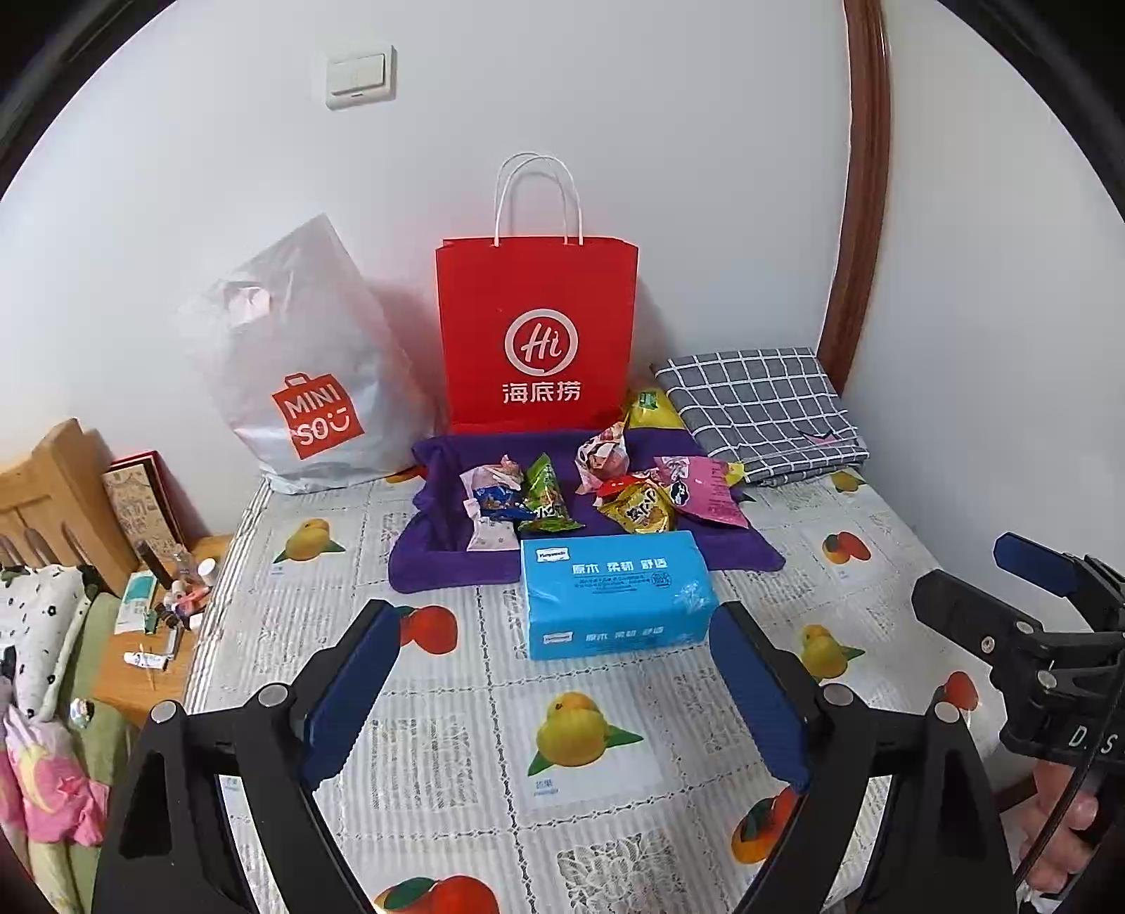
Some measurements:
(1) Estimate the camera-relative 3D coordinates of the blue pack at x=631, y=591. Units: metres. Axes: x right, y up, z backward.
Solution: (0.058, -0.079, -0.321)
